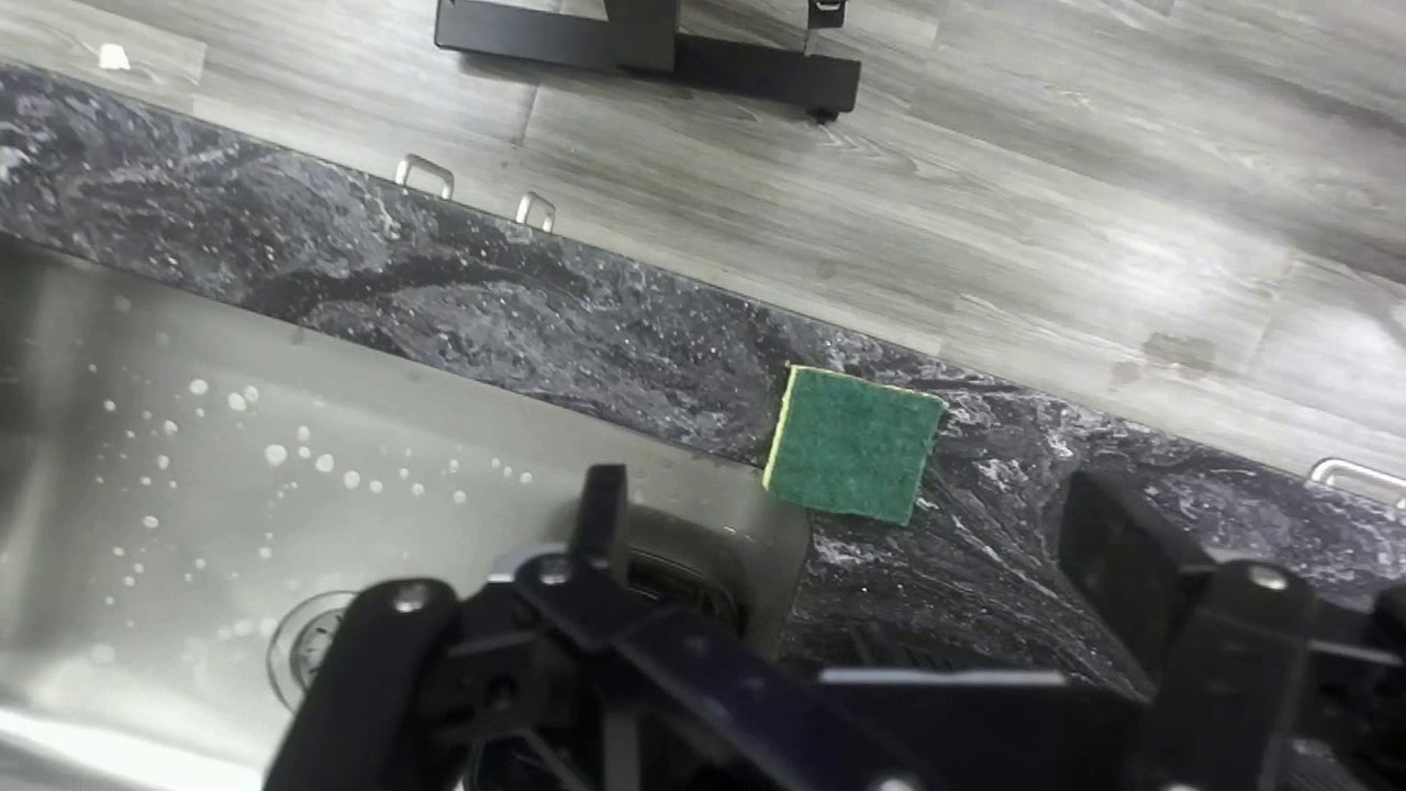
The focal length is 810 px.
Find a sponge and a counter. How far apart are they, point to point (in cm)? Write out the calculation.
Sponge: pixel (850, 444), depth ≈ 41.8 cm
Counter: pixel (594, 330), depth ≈ 41.9 cm
Gap across the image ≈ 14.5 cm
Depth gap = 41.9 - 41.8 = 0.1 cm
Total distance = √(gap across the image² + depth gap²) = √(14.5² + 0.1²) = 14.5 cm
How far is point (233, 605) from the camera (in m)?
0.60
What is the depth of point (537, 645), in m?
0.11
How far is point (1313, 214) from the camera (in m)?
1.34
